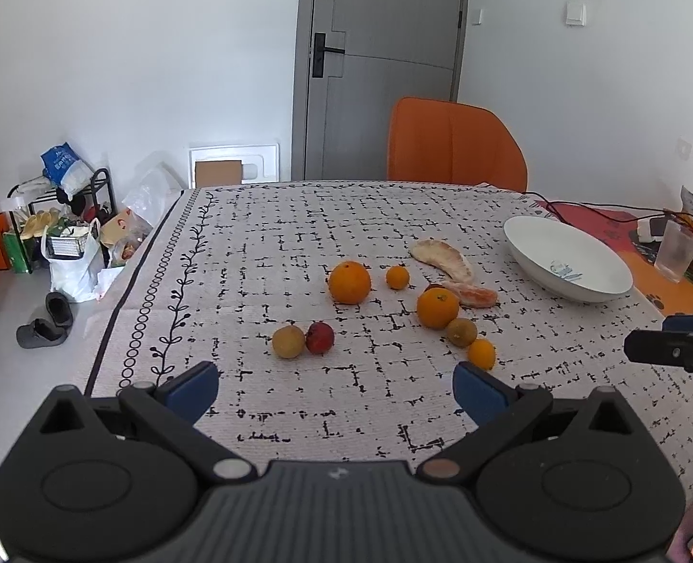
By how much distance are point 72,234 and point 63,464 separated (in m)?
1.744

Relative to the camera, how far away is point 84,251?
1.302 metres

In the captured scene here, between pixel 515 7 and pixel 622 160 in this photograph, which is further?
pixel 515 7

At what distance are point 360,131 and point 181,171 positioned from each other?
0.962 metres

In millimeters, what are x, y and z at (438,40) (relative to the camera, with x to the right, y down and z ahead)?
(495, -1283, 1547)

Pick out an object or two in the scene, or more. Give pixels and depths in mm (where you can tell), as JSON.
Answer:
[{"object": "red fruit", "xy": [319, 338], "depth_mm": 285}, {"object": "orange chair", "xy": [453, 146], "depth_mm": 948}, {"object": "plastic cup", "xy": [676, 252]}, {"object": "empty white bowl", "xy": [566, 257], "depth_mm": 463}, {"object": "rack", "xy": [63, 218], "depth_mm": 1369}]

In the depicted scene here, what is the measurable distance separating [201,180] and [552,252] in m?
1.652

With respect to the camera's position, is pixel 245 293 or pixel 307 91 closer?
pixel 245 293

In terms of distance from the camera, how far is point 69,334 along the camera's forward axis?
121.6 centimetres

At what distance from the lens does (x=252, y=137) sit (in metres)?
1.673

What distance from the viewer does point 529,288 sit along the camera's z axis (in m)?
0.397

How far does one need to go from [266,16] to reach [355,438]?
180.9cm

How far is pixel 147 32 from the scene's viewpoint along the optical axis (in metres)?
1.221

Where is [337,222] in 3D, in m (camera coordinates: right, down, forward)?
(-0.012, -0.082, 0.495)

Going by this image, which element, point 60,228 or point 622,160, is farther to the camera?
point 60,228

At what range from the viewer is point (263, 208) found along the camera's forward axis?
52.2 cm

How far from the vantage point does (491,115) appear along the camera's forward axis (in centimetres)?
94.7

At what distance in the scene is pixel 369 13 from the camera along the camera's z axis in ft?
4.628
